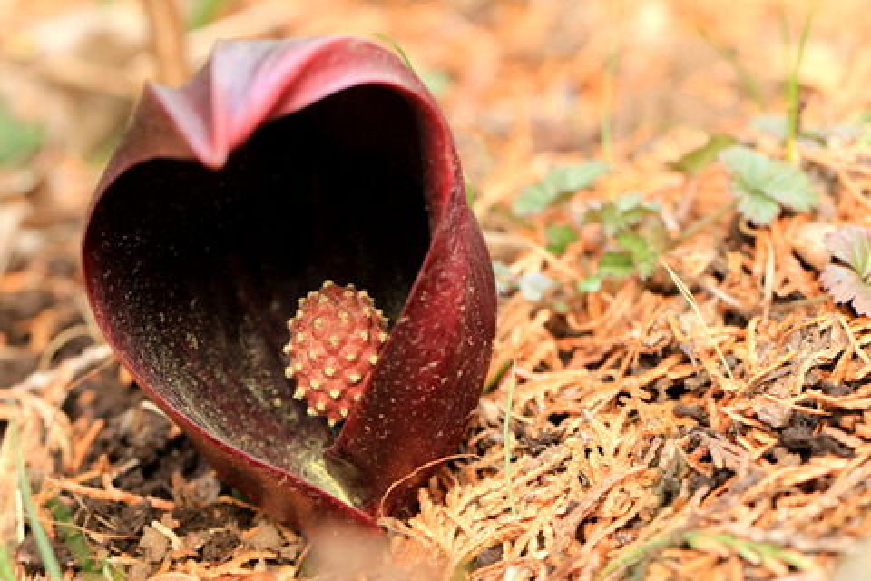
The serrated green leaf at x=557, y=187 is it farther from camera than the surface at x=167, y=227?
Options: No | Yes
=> Yes
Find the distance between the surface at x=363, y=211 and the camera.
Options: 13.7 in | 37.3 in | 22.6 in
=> 13.7 in
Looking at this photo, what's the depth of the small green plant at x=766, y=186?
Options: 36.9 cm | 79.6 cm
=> 36.9 cm
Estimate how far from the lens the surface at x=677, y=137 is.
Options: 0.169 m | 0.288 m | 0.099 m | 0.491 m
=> 0.491 m
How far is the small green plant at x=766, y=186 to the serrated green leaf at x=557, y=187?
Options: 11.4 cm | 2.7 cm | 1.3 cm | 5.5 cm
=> 5.5 cm
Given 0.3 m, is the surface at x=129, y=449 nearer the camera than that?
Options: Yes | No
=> No
